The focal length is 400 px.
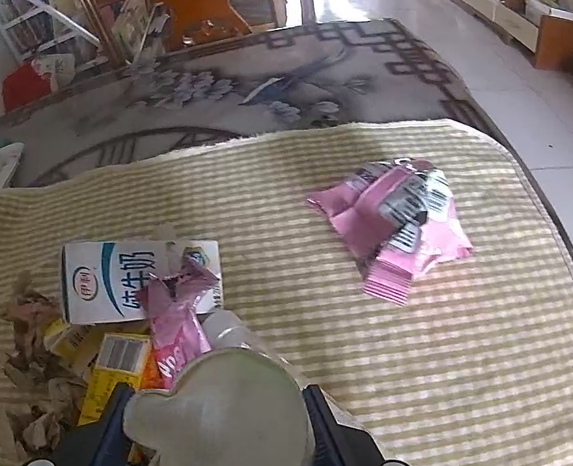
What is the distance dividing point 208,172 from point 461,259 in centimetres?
25.6

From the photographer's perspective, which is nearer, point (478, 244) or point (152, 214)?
point (478, 244)

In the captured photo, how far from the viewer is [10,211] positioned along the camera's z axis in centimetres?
39.8

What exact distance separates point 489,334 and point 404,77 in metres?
0.359

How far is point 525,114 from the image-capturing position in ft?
5.520

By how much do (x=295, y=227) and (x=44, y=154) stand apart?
0.392 m

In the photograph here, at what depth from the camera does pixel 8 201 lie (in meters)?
0.401

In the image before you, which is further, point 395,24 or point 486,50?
point 486,50

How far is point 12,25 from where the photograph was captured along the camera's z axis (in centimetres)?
79.2

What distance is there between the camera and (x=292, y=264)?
32.1cm

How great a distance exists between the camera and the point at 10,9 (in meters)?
0.764

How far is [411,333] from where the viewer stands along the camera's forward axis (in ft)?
0.898

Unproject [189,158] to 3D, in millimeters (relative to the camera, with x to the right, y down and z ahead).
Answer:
(-103, -83, 422)

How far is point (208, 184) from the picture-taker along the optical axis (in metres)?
0.391

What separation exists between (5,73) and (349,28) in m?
0.871

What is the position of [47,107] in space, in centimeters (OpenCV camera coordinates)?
(-40.6, -24.0, 59.3)

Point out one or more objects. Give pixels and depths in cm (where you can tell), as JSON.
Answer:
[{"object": "pink wrapper", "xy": [177, 313], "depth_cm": 21.0}, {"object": "yellow box", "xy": [115, 372]}, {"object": "yellow checked cloth", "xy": [444, 411], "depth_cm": 23.5}, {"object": "squashed white paper cup", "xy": [226, 444], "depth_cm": 8.1}, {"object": "white milk carton", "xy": [112, 281], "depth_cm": 23.0}]

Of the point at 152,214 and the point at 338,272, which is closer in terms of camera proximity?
the point at 338,272
